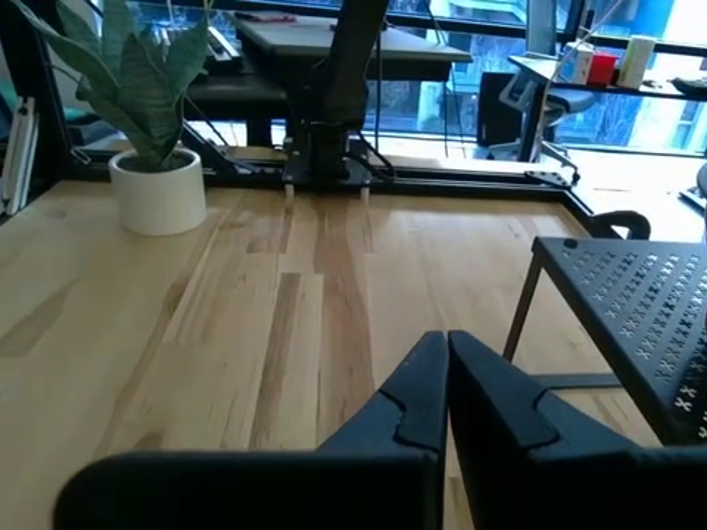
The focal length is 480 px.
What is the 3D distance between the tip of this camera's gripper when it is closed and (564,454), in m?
0.05

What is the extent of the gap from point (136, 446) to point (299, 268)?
24.4 cm

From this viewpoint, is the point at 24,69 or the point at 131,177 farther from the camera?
the point at 24,69

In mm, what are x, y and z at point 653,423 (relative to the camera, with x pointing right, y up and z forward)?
(127, -67, 188)

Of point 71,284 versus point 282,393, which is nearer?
point 282,393

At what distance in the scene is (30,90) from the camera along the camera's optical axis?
2.084 ft

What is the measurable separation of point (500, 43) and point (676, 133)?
157.2 cm

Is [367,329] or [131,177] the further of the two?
[131,177]

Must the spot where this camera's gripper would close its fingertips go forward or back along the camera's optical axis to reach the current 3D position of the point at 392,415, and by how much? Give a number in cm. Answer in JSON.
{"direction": "back", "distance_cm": 4.1}

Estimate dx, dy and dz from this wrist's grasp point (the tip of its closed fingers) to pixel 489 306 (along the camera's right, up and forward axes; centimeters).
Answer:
(11.7, -2.5, 37.1)

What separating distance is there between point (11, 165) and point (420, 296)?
520 millimetres

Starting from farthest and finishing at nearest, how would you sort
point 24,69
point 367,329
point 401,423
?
point 24,69, point 367,329, point 401,423

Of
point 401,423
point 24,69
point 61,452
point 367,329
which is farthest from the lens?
point 24,69

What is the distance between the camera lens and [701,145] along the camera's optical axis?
3461 millimetres

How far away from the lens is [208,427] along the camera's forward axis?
343 mm

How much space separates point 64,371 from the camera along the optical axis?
0.39 metres

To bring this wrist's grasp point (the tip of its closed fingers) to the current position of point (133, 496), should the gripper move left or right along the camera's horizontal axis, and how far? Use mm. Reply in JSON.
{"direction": "left", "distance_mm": 39}

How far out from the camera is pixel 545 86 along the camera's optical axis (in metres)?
2.33

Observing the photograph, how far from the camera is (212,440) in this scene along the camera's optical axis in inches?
13.13

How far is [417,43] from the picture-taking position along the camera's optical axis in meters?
1.15

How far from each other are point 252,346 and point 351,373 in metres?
0.09

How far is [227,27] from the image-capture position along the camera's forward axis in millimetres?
1345

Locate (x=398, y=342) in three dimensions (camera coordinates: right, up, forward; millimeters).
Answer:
(41, -69, 426)

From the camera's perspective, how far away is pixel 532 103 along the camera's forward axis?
261.7cm

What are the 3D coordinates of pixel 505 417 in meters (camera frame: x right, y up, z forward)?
(0.021, -0.021, 0.064)

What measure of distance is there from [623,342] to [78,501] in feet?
0.79

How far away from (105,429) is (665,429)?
1.107 feet
